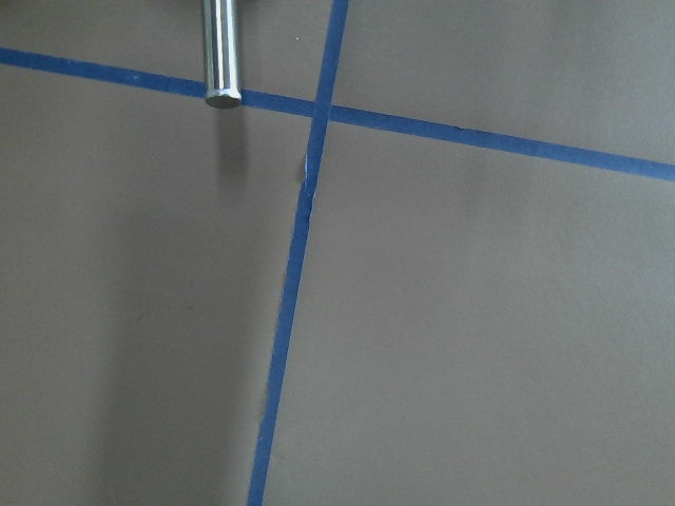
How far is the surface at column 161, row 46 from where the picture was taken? approx. 12.1 inches
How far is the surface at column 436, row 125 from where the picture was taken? approx. 12.3 inches
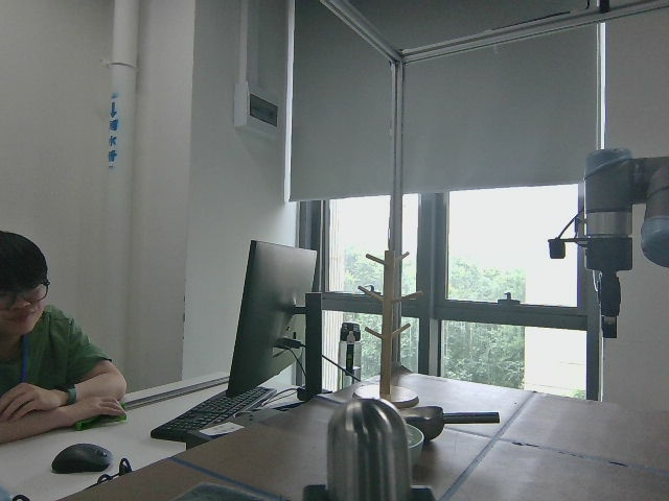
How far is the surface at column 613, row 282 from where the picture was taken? approx. 33.3 inches
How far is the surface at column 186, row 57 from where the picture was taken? approx. 93.5 inches
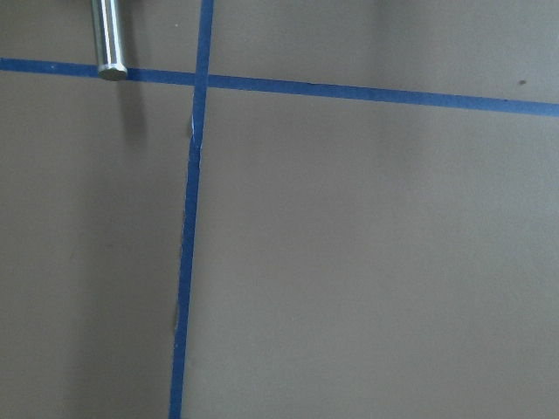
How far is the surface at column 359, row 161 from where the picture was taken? approx. 12.9 inches
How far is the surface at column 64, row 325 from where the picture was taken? approx. 12.8 inches
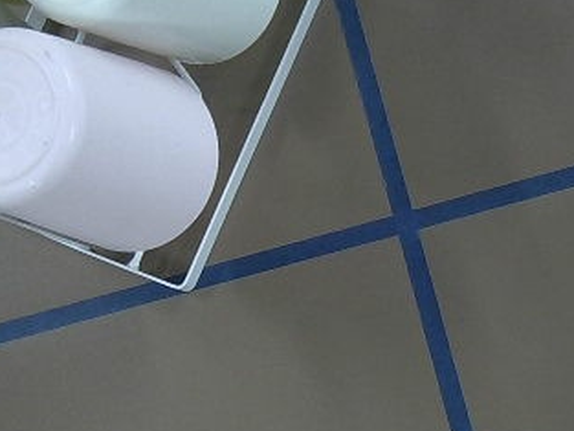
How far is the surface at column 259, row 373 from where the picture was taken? approx. 16.3 inches
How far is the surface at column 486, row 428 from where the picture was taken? approx. 15.3 inches
